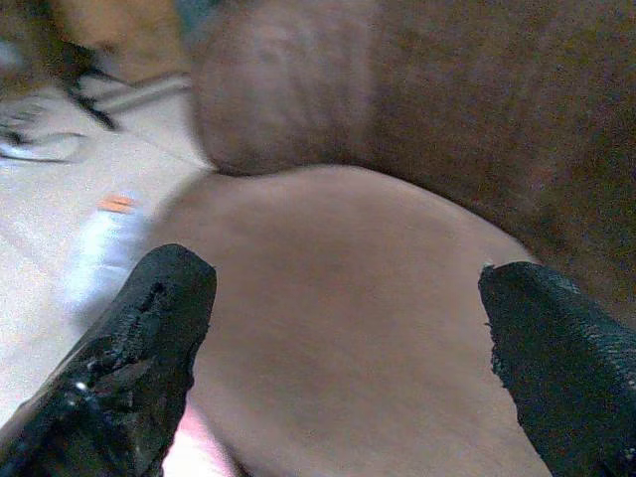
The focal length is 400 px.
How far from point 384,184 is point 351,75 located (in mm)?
190

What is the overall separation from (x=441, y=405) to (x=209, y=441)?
0.25 metres

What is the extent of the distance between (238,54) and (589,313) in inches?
25.35

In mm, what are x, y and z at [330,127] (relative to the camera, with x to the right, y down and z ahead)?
(25, -189, 709)

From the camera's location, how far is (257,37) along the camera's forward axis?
0.62 meters

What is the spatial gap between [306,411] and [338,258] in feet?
0.66

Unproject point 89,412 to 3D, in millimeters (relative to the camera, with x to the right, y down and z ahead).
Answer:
(-33, 26, 58)

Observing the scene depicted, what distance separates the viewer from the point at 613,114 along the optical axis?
0.49 m

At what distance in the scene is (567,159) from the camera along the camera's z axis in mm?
538

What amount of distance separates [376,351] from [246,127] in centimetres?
41.7

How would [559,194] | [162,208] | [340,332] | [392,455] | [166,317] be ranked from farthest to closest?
[162,208] → [559,194] → [340,332] → [392,455] → [166,317]

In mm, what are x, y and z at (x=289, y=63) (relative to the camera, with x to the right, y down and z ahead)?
(-42, -276, 647)

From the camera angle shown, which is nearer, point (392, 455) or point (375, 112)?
point (392, 455)

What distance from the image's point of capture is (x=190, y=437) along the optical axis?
441 millimetres

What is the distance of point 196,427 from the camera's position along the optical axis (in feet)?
1.44

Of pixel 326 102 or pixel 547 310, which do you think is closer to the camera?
pixel 547 310

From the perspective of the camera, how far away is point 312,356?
44.3 cm

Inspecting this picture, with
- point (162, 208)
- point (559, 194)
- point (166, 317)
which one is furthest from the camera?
point (162, 208)

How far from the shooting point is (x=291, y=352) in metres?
0.45

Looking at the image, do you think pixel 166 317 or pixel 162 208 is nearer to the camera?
pixel 166 317

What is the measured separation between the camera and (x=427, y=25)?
0.61 m

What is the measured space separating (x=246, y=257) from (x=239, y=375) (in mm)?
156

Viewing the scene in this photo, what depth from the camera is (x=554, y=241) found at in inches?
22.03
